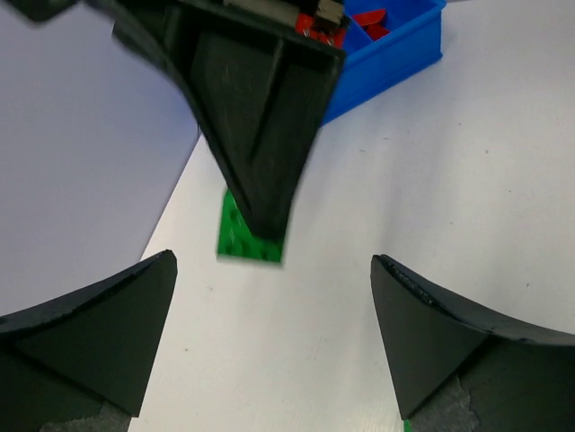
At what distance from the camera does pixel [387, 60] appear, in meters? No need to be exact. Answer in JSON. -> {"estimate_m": 0.47}
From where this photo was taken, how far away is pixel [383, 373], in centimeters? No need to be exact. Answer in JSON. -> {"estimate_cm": 35}
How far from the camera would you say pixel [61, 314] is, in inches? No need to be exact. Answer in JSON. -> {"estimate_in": 3}
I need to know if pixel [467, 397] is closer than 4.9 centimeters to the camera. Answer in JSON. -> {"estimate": false}
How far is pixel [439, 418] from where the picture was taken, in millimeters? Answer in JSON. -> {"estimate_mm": 83}
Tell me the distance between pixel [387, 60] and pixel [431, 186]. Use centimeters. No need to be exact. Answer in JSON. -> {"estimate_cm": 19}
